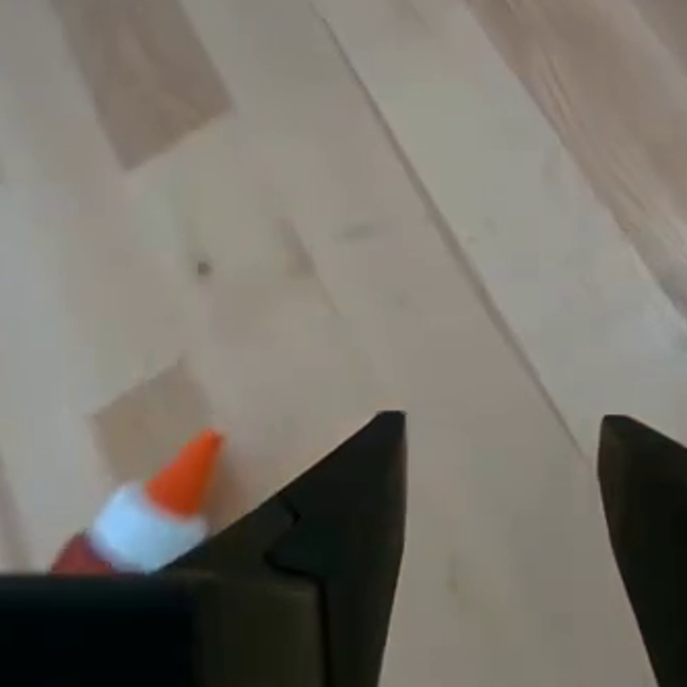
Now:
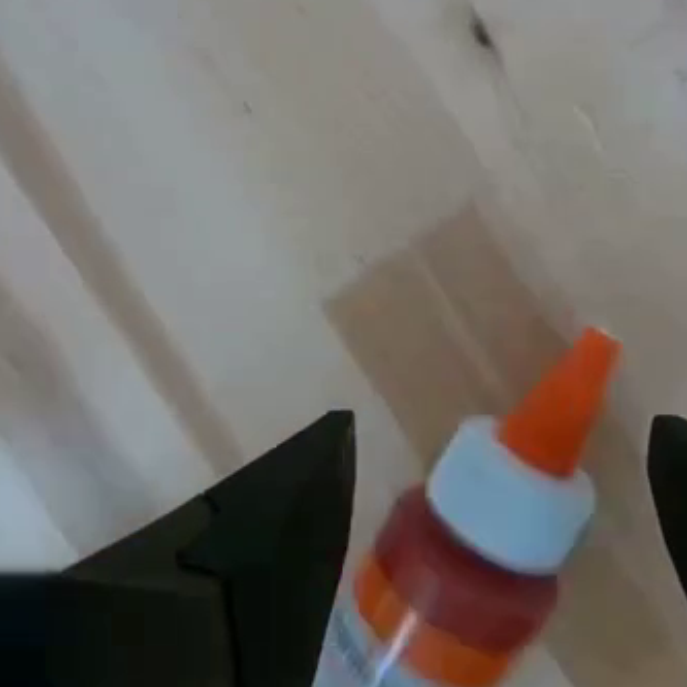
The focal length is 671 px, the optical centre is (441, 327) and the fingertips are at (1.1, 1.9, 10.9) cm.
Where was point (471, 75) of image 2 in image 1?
[193, 291]
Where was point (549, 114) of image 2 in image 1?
[231, 313]
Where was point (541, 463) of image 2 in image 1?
[174, 508]
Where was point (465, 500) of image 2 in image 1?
[120, 534]
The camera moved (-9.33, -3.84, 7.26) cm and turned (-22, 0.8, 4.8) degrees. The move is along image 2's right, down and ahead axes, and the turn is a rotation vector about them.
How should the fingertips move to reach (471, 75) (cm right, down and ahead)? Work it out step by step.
Match in image 1: (193, 291)
Lens distortion: small
Corrected for the turn = (193, 291) rotated by (22, -0.8, -4.8) degrees = (144, 37)
Shift in x = 144 - 471 = -327 px
Pixels from centre = 144 - 441 = -297 px
Depth = (focal length · move right - pixels from centre · move ahead) / shift = (671 · (-9.33) - (-297) · 7.26) / (-327) = (-6260.43 - (-2156.22)) / (-327) = -4104.21 / (-327) = 12.6 cm
Right of the camera = (x - centre x) · depth / focal length = (471 - 441) · 12.6 / 671 = 0.6 cm
Down from the camera = (y - centre y) · depth / focal length = (75 - 327) · 12.6 / 671 = -4.7 cm
Offset = (right, down, depth) - fingertips = (0.6, -4.7, 12.6) - (1.1, 1.9, 10.9) = (-0.5, -6.6, 1.7) cm
Between the fingers? no
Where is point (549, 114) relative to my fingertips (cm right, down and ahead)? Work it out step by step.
Match in image 1: (231, 313)
Lens distortion: small
Corrected for the turn = (231, 313) rotated by (22, -0.8, -4.8) degrees = (191, 60)
Shift in x = 191 - 549 = -358 px
Pixels from centre = 191 - 441 = -250 px
Depth = (focal length · move right - pixels from centre · move ahead) / shift = (671 · (-9.33) - (-250) · 7.26) / (-358) = (-6260.43 - (-1815)) / (-358) = -4445.43 / (-358) = 12.4 cm
Right of the camera = (x - centre x) · depth / focal length = (549 - 441) · 12.4 / 671 = 2.0 cm
Down from the camera = (y - centre y) · depth / focal length = (114 - 327) · 12.4 / 671 = -3.9 cm
Offset = (right, down, depth) - fingertips = (2.0, -3.9, 12.4) - (1.1, 1.9, 10.9) = (0.9, -5.8, 1.5) cm
Between the fingers? no
